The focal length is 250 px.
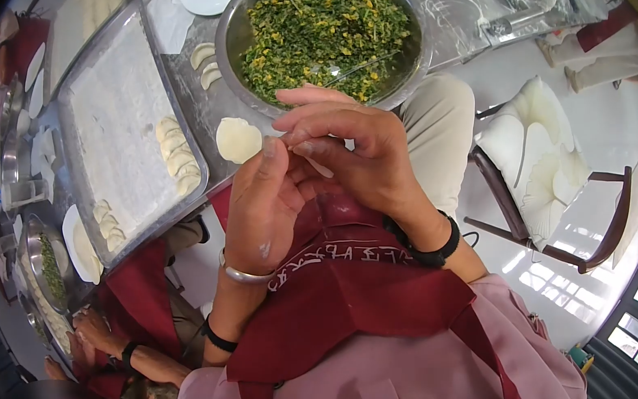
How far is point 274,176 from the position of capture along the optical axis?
0.582 feet

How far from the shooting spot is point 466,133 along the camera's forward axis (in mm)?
360

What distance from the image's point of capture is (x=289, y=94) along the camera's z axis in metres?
0.201

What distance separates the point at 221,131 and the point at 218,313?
267mm

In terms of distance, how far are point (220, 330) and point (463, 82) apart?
1.662ft

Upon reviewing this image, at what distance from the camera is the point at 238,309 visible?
0.748ft

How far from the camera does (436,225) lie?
22.7cm

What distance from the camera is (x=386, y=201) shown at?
0.660 ft

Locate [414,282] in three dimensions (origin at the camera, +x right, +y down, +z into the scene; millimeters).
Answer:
(96, 83, 230)

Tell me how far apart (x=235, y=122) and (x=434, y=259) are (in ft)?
1.098

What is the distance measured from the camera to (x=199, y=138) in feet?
1.221

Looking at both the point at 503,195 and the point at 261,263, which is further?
the point at 503,195

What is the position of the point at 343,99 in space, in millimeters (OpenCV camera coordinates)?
(20, -85, 201)

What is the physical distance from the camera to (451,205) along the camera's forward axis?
40.3 cm

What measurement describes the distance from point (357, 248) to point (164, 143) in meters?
0.343

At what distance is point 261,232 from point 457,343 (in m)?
0.183

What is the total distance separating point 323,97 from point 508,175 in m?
0.547

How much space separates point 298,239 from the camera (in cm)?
41.7

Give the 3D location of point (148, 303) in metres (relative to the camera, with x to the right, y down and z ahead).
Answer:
(-0.447, 0.265, 0.502)
